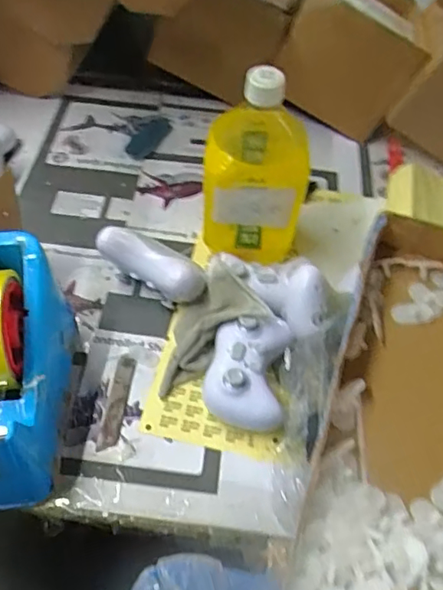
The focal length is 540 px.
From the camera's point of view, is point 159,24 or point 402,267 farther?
point 159,24

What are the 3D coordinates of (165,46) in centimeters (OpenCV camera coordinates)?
(-7.7, -34.3, 74.8)

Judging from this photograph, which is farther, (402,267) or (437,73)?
(437,73)

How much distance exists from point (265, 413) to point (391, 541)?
0.525ft

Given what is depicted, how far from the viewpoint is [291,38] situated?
695 millimetres

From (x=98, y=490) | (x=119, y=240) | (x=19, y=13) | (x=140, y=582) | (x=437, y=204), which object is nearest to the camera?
(x=140, y=582)

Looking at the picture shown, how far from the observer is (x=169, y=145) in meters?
0.704

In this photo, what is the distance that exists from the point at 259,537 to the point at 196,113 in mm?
557

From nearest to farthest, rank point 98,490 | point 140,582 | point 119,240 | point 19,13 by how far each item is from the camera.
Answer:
point 140,582 → point 98,490 → point 119,240 → point 19,13

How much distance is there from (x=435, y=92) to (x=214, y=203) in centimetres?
37.5

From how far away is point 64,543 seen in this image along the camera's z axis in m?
1.121

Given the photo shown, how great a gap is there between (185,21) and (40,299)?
1.499 feet

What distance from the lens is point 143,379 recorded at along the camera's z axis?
0.493 m

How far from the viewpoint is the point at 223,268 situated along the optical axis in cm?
52.5

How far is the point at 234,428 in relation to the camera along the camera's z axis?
18.36 inches

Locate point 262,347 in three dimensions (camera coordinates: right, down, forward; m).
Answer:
(0.037, 0.048, 0.479)

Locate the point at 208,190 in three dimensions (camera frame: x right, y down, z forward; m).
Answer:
(-0.012, -0.098, 0.504)

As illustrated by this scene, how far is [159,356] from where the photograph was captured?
1.663 feet

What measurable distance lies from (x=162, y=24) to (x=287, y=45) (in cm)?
16.4

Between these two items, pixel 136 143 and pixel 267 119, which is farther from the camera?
pixel 136 143

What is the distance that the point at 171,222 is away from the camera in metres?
0.622

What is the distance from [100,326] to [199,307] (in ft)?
0.328

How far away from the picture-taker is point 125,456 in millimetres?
447
